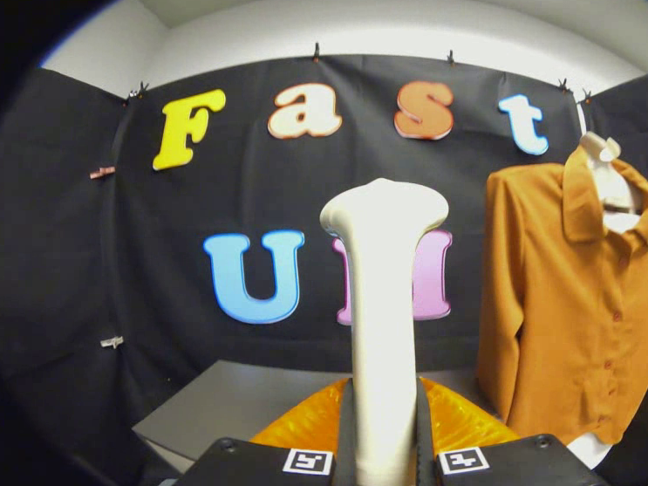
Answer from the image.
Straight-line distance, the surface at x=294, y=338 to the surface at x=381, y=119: 33.8 inches.
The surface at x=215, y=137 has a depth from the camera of 34.4 inches.
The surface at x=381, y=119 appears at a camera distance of 33.4 inches.
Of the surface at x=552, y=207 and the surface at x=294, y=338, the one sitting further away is the surface at x=294, y=338.
